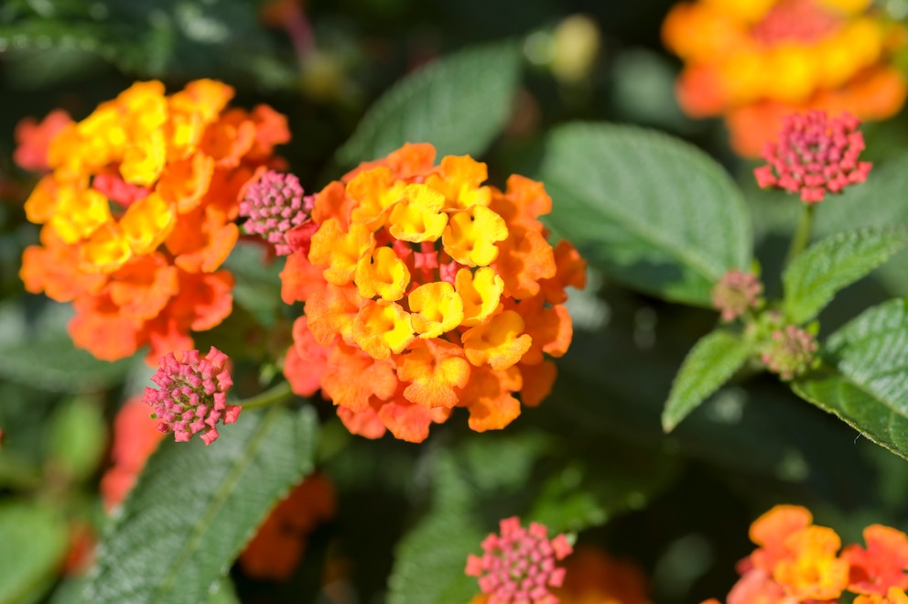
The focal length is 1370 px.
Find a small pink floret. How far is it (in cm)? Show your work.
Position in the image: (815, 156)
Edges: (753, 175), (863, 141)
Apparent size = sqrt((863 - 753)^2 + (175 - 141)^2) = 115 px
True size ≈ 1.4 cm
Depth = focal length * true size / apparent size = 1370 * 1.4 / 115 = 16.7 cm
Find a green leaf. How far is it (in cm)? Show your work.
Position in the image: (646, 208)
Edges: (547, 147), (745, 266)
Apparent size = sqrt((745 - 547)^2 + (266 - 147)^2) = 231 px
True size ≈ 3.5 cm
Depth = focal length * true size / apparent size = 1370 * 3.5 / 231 = 20.8 cm
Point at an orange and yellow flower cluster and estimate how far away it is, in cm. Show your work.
Position in the image: (427, 296)
Edges: (287, 353), (570, 246)
Apparent size = sqrt((570 - 287)^2 + (353 - 246)^2) = 303 px
True size ≈ 3.5 cm
Depth = focal length * true size / apparent size = 1370 * 3.5 / 303 = 15.8 cm
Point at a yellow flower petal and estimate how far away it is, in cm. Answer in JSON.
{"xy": [497, 341], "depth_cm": 15.6}
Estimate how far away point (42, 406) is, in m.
0.25
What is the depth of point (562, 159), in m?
0.22
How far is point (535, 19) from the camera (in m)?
0.28
